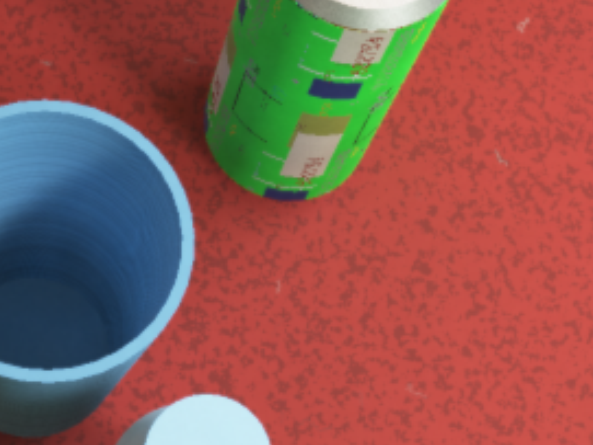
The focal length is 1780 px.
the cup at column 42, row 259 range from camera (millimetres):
533
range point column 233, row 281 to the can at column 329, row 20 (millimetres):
133
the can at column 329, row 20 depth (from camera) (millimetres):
450
